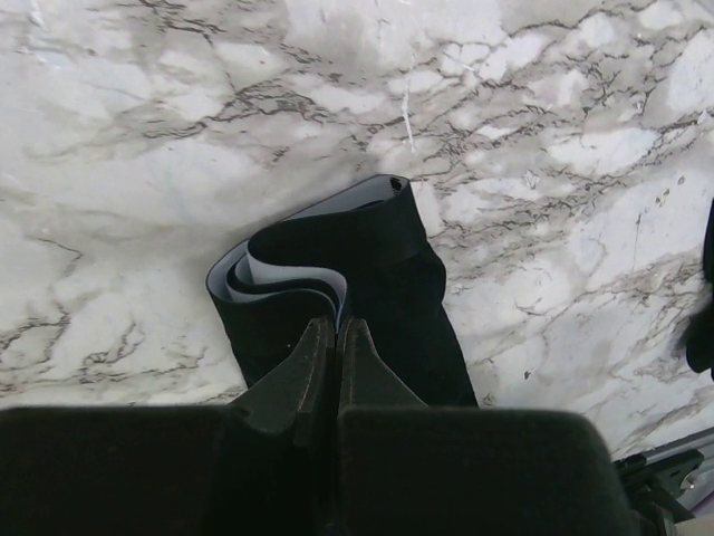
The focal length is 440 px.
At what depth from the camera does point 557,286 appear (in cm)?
27.0

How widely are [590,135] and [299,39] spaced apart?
0.524 feet

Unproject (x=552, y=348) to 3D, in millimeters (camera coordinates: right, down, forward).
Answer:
(131, 52, 298)

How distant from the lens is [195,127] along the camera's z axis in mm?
157

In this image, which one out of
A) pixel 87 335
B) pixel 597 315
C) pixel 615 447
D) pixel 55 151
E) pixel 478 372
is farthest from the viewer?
pixel 615 447

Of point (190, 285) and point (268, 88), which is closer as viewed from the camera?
point (268, 88)

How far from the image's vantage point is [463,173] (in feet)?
0.684

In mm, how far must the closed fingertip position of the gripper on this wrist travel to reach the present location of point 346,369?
53

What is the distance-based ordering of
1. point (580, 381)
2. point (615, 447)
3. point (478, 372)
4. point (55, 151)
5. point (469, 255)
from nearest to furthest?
point (55, 151) → point (469, 255) → point (478, 372) → point (580, 381) → point (615, 447)

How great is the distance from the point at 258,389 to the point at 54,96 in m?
0.123

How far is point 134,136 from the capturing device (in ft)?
0.496

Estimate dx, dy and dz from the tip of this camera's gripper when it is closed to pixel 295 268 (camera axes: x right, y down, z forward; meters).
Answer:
(-0.018, -0.021, 0.019)

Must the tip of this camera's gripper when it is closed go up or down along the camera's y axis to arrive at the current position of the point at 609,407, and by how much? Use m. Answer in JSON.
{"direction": "down", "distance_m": 0.093}

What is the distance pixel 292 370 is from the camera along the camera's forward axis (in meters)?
0.095

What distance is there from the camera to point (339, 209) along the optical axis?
0.611ft

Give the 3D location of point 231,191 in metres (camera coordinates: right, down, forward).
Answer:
(-0.051, -0.032, 0.172)

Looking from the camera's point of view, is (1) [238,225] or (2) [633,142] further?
(2) [633,142]

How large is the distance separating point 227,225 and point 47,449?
0.152 m

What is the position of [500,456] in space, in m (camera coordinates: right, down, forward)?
(0.010, 0.013, 0.032)

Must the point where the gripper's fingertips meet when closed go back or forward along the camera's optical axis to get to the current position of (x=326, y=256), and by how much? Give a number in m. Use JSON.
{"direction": "forward", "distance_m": 0.030}

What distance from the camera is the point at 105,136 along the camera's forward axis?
0.486 ft

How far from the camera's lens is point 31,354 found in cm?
17.0

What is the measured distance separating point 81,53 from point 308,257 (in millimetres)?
101

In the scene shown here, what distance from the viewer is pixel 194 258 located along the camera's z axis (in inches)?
7.02

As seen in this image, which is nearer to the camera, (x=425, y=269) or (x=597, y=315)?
(x=425, y=269)

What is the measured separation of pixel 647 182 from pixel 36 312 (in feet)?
1.044

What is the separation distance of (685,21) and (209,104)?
23.6 cm
